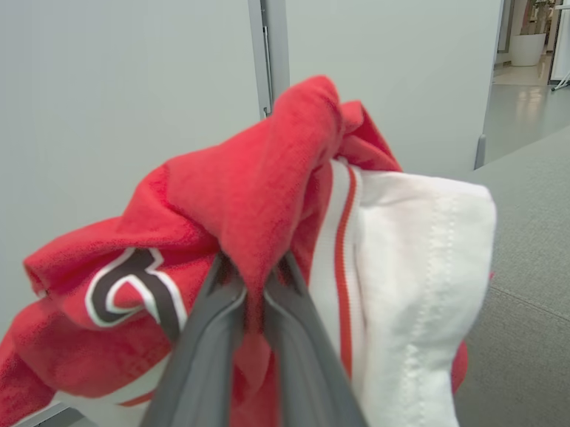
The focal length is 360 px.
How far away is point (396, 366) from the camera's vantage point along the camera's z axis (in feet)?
0.336

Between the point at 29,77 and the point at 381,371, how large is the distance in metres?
0.562

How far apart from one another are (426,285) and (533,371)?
406 mm

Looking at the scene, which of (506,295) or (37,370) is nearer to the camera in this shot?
(37,370)

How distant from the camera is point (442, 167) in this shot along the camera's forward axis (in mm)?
1292

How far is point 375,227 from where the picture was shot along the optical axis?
11.7 centimetres

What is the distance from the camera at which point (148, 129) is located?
1.930 feet

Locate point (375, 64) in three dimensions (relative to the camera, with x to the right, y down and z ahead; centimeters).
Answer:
(22.1, -36.6, 92.3)

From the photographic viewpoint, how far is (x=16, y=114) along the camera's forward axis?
0.455m

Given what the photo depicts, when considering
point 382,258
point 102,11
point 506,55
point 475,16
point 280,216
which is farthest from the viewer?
point 506,55

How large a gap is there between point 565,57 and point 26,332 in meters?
4.513

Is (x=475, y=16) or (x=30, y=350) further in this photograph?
(x=475, y=16)

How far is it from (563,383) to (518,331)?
62 millimetres

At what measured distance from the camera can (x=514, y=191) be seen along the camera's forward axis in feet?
1.988

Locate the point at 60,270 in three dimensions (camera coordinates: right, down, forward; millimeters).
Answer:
(-62, 16, 94)

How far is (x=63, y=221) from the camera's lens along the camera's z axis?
0.530 meters

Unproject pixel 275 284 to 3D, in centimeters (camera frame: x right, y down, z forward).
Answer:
(-0.2, 1.7, 8.4)

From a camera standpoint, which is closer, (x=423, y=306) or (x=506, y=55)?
(x=423, y=306)

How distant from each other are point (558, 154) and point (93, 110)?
0.848 m

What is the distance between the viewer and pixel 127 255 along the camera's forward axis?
3.80 inches

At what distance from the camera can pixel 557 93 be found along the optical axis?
3.460 meters

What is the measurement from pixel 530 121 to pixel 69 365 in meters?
3.249

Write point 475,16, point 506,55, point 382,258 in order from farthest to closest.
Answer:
point 506,55 → point 475,16 → point 382,258
